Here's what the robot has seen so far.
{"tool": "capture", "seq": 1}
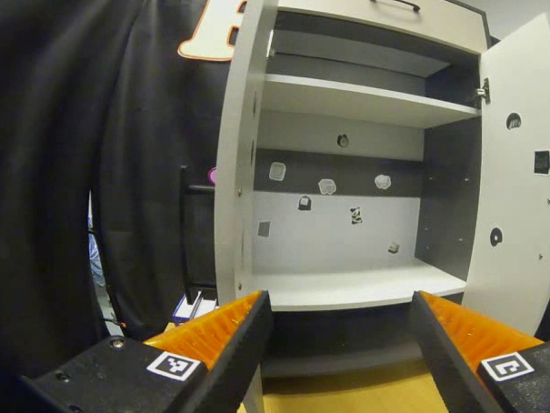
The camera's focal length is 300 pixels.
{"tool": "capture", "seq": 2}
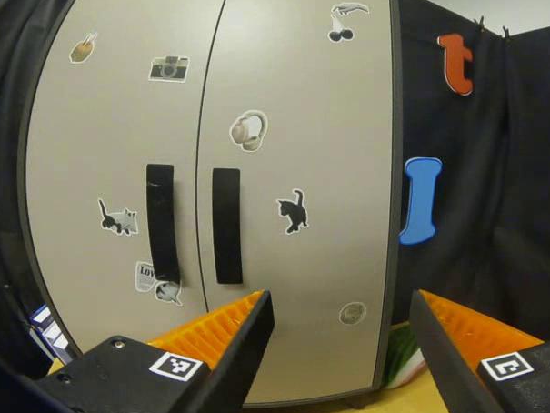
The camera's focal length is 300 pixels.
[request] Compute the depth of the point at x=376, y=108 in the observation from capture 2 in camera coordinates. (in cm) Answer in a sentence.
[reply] Its depth is about 37.0 cm.
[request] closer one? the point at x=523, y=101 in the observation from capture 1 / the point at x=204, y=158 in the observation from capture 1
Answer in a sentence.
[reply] The point at x=523, y=101 in the observation from capture 1 is the nearer one.
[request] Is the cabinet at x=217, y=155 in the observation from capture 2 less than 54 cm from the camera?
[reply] yep
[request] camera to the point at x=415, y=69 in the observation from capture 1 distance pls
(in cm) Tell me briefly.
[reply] Maybe 64.8 cm.
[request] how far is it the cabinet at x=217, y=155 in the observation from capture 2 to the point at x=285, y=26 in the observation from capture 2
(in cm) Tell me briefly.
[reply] Around 21.7 cm.
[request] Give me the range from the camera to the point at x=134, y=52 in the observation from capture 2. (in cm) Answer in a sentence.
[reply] The depth is 29.7 cm.
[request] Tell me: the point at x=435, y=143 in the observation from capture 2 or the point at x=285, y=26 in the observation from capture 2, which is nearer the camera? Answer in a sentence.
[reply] It's the point at x=285, y=26 in the observation from capture 2.
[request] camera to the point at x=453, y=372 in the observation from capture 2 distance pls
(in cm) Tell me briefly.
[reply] Roughly 7.4 cm.
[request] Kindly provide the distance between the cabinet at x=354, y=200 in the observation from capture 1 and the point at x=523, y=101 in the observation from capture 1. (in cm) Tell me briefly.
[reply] Approximately 49.6 cm.
